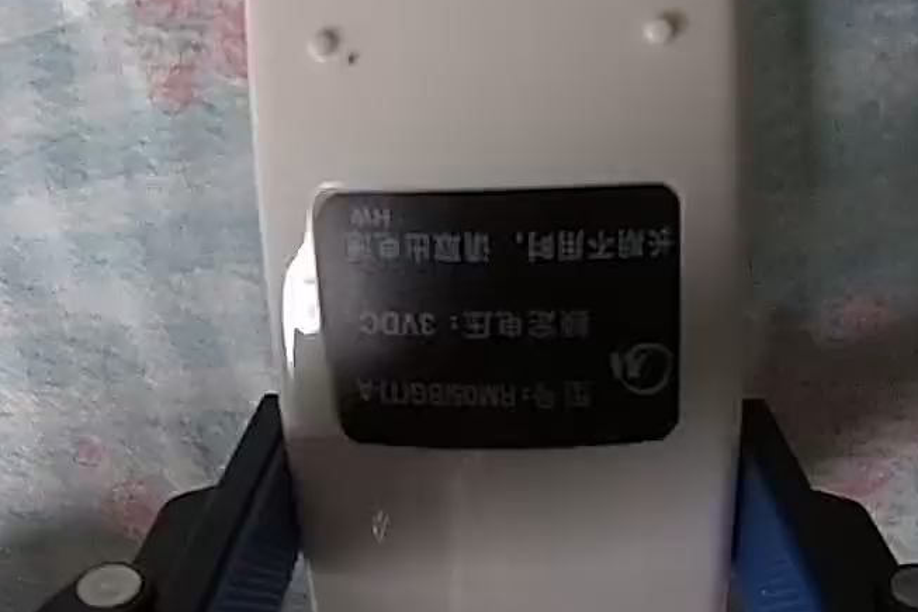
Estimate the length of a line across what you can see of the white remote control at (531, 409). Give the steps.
Real size ~ 5.4 cm
Edges: (286, 424), (742, 397)
Size in pixels = sqrt((742 - 286)**2 + (424 - 397)**2) = 457 px
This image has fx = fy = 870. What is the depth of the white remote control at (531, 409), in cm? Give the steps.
Distance = focal length * real size / size in pixels = 870 * 5.4 / 457 = 10.3 cm
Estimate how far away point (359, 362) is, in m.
0.10
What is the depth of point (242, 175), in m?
0.14
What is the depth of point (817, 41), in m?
0.14
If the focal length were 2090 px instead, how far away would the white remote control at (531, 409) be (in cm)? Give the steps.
Distance = focal length * real size / size in pixels = 2090 * 5.4 / 457 = 24.7 cm
